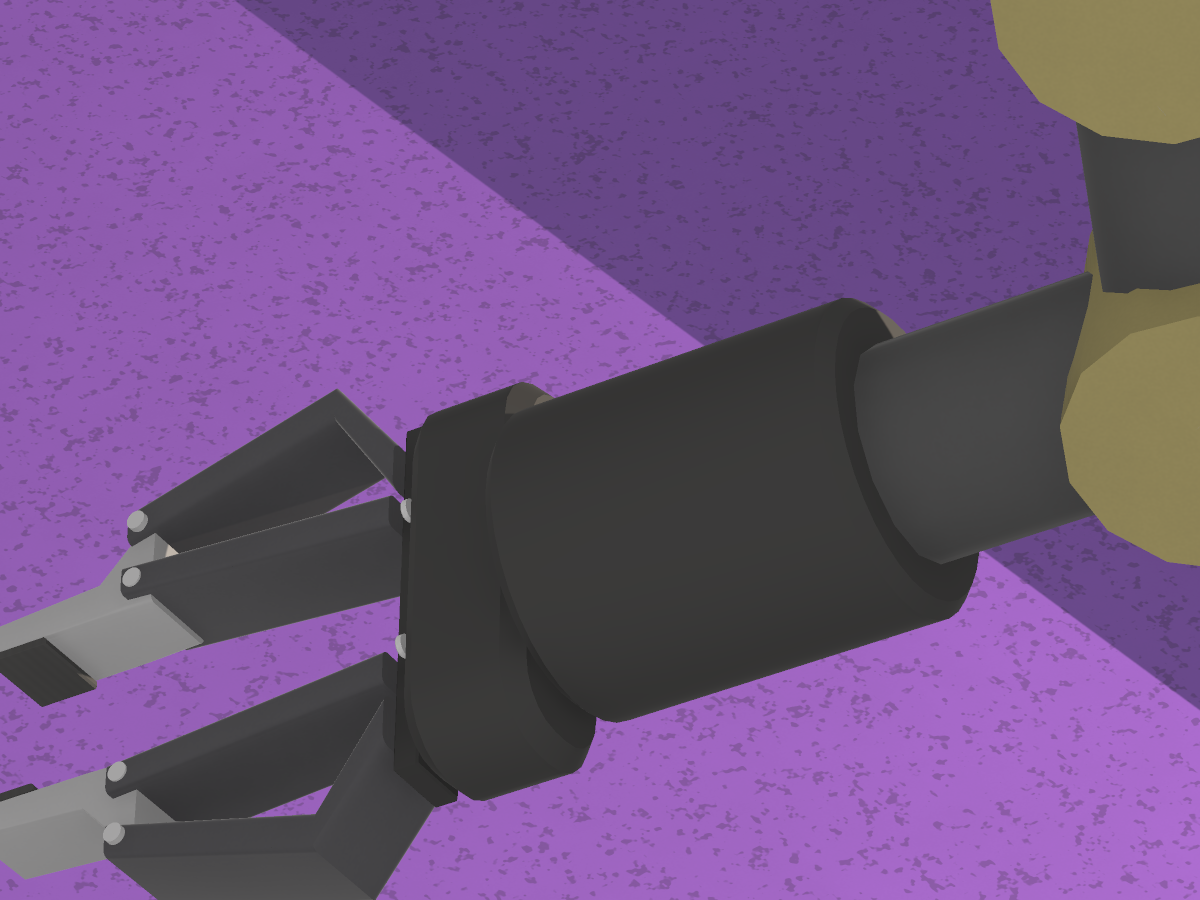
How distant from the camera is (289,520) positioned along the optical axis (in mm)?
1153

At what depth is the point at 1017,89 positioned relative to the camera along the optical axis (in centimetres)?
195.1

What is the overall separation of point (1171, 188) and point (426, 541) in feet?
0.619

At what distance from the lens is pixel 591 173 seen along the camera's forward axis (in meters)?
1.901

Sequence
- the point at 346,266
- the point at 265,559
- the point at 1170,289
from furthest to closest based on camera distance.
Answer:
the point at 346,266, the point at 265,559, the point at 1170,289

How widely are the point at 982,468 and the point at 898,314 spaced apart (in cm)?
80.9

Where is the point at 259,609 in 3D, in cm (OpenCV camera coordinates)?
(-7.3, 3.4, 113.9)

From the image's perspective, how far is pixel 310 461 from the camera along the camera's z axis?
1141 mm

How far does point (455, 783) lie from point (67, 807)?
93mm

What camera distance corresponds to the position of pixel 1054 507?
3.392ft

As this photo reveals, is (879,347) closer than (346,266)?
Yes

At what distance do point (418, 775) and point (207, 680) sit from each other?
1.971 feet

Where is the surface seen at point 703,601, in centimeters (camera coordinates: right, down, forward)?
(2.0, 3.0, 104.7)

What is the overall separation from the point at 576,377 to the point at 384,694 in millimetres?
721

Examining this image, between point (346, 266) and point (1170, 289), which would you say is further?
point (346, 266)

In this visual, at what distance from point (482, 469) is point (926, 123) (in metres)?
0.859

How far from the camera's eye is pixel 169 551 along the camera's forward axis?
1150 millimetres

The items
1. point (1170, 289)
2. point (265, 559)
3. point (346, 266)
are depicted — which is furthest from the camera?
point (346, 266)

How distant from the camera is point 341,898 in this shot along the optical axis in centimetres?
108.9

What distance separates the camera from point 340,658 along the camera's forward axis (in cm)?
168.1

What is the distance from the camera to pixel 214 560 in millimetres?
1128

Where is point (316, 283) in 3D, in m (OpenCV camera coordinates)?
(-0.098, -0.058, 1.843)
